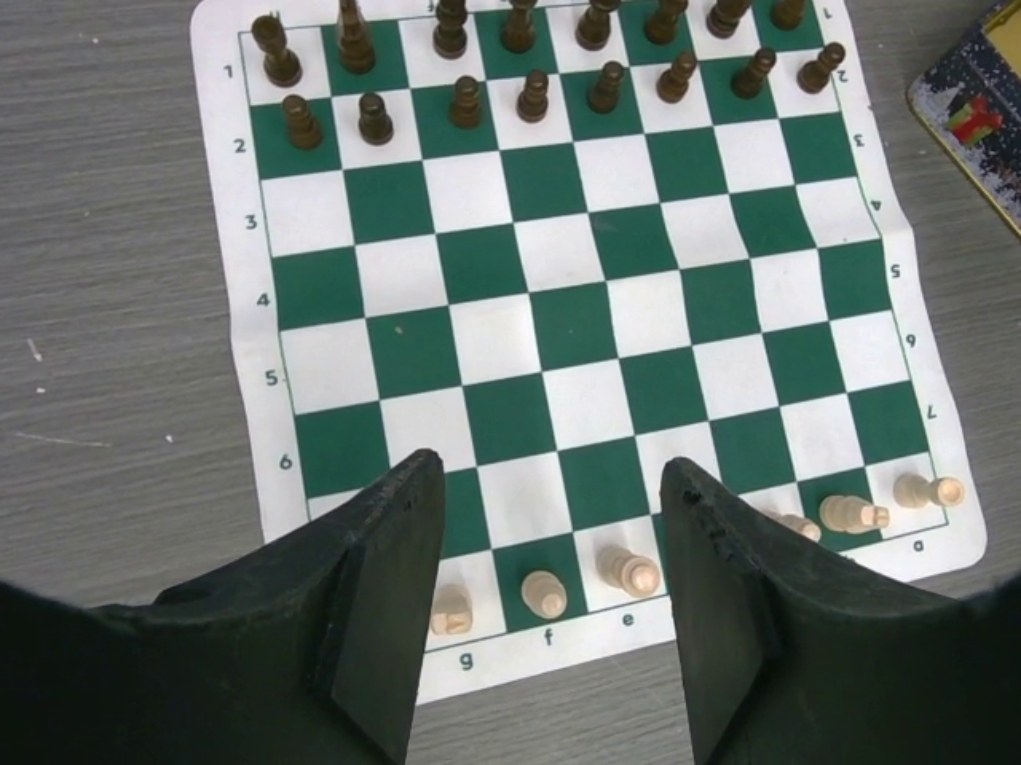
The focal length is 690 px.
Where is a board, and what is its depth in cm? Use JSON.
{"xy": [583, 295], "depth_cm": 32.6}
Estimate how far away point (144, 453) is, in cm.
28.9
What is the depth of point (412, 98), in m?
0.33
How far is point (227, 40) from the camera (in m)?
0.32
